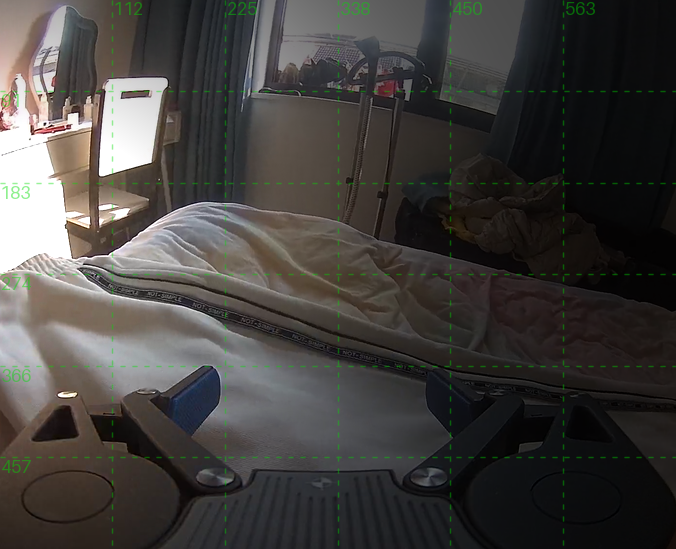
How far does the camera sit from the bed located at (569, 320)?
Approx. 53.1 centimeters
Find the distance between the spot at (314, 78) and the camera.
Approx. 171.9 centimeters
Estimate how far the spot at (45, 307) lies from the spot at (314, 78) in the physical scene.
Approx. 183.2 centimeters
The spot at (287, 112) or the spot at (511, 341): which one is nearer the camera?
The spot at (511, 341)
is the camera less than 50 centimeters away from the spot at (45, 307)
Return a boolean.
True
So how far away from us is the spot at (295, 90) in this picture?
Approx. 164.5 centimeters
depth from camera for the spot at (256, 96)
Approx. 158.3 centimeters
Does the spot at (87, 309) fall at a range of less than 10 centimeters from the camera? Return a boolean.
False
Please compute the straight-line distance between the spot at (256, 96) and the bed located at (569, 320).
Approx. 161.3 centimeters
